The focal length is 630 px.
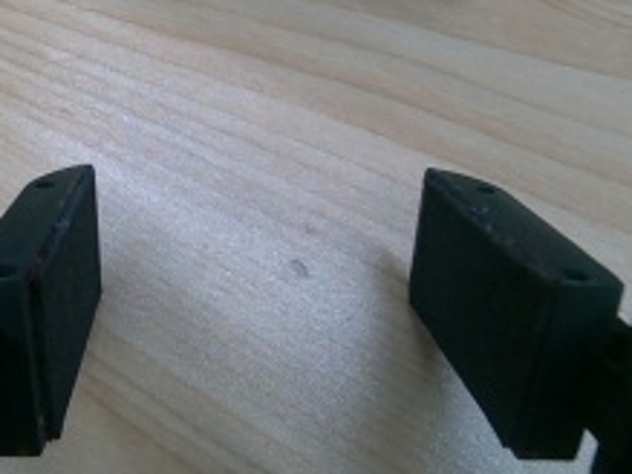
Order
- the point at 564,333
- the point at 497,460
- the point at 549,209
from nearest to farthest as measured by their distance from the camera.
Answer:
the point at 564,333 → the point at 497,460 → the point at 549,209

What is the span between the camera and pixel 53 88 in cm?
12.0

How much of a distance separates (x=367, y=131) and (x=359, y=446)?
0.059 metres

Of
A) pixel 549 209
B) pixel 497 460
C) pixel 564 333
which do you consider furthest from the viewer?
pixel 549 209

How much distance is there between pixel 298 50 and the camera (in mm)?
133

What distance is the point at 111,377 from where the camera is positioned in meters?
0.098

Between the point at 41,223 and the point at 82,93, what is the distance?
0.059 meters

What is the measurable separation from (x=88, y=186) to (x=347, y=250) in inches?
1.91

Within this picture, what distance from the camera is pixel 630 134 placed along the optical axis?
13.6cm

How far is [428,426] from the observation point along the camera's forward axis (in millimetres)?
104

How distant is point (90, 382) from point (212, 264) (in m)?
0.028

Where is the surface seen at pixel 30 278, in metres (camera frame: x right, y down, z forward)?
(-0.030, 0.005, 0.062)

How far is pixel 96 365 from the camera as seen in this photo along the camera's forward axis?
0.323 feet

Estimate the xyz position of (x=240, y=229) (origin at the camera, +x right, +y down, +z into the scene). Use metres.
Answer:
(-0.014, -0.001, 0.113)

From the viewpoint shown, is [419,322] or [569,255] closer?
[569,255]

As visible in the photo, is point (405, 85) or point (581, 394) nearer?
point (581, 394)

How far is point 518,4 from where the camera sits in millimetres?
148

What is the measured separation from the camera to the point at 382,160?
124 mm

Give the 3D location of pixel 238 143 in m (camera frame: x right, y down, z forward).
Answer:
(-0.015, -0.018, 0.121)

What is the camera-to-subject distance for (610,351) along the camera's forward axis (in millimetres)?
74

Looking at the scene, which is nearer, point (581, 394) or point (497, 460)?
point (581, 394)
